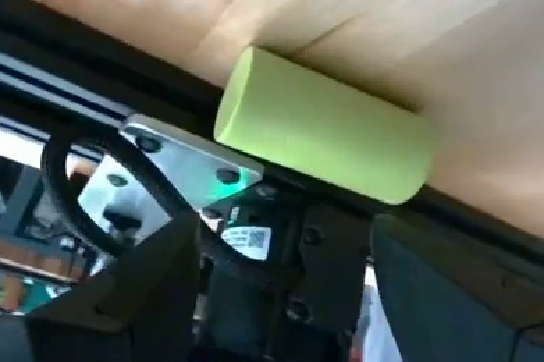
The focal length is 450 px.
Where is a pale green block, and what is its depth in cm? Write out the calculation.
Pixel: (295, 117)
Edge pixels: (311, 174), (344, 85)
Size in the image = √((344 - 311)² + (174 - 85)²) = 95 px
Real size ≈ 2.8 cm
Depth = focal length × real size / size in the image = 450 × 2.8 / 95 = 13.3 cm
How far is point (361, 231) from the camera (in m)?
0.158
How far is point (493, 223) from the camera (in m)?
0.201
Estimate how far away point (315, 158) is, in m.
0.130
